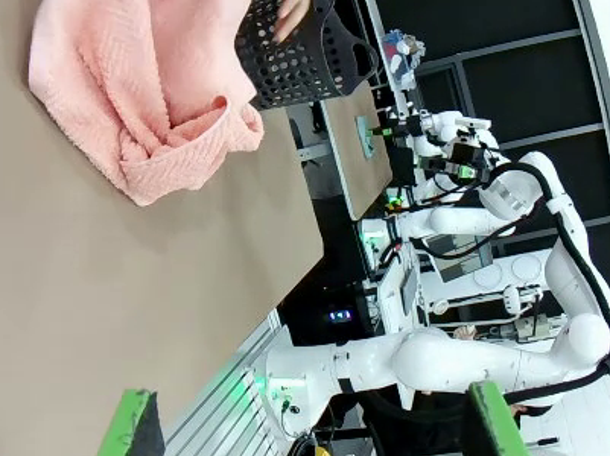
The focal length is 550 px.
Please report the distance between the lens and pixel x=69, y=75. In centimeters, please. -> 52.7 cm
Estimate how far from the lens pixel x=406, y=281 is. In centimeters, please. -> 261.4 cm
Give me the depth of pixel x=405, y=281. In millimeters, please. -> 2575 mm
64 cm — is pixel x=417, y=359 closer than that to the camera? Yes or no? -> no
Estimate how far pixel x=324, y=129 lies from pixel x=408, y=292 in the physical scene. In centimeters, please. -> 97.1 cm
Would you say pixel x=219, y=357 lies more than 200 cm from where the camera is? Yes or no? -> no
